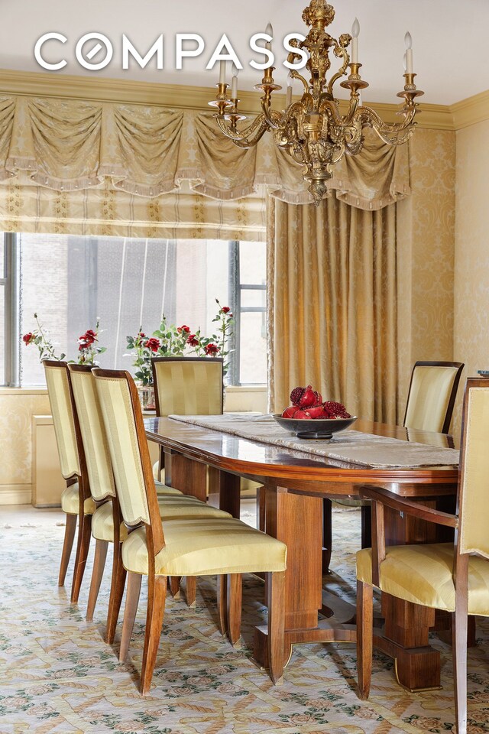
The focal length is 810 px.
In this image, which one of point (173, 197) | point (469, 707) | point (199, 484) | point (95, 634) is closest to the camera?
point (469, 707)

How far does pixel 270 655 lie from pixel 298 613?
189mm

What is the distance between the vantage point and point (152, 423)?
398cm

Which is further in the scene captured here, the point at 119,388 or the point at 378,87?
the point at 378,87

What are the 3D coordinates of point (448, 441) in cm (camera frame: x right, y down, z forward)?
(83, 30, 331)

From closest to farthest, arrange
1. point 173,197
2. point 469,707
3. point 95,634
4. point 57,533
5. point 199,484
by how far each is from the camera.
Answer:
point 469,707, point 95,634, point 199,484, point 57,533, point 173,197

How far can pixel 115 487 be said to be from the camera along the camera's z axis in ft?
9.63

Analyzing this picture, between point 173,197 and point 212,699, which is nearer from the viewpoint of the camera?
point 212,699

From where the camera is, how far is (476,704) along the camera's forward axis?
249 centimetres

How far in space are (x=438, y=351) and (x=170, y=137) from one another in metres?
2.45

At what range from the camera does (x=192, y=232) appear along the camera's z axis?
5910 millimetres

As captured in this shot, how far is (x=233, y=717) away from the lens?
2420 mm

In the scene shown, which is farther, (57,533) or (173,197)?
(173,197)

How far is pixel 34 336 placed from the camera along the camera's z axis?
5691 mm

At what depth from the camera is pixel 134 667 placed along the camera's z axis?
9.18 ft

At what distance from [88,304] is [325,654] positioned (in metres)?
3.71

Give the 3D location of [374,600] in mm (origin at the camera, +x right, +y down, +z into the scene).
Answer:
(584, 1053, 3676)

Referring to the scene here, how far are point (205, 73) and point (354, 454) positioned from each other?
130 inches

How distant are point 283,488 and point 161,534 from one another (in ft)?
1.42

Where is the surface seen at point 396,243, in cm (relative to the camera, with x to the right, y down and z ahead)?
(112, -91, 600)

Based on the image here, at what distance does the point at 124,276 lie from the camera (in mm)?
6082

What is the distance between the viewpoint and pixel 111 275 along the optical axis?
604cm

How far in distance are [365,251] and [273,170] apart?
0.91 metres
